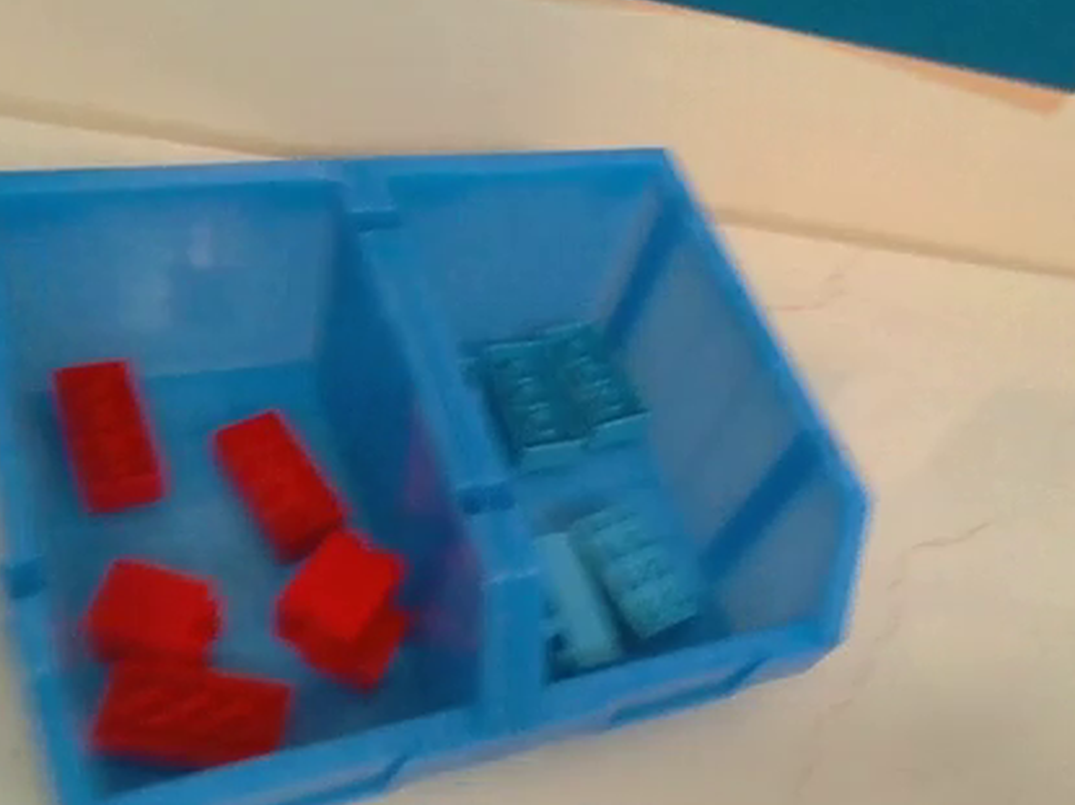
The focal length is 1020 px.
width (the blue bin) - 302 millimeters
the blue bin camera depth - 442 millimeters
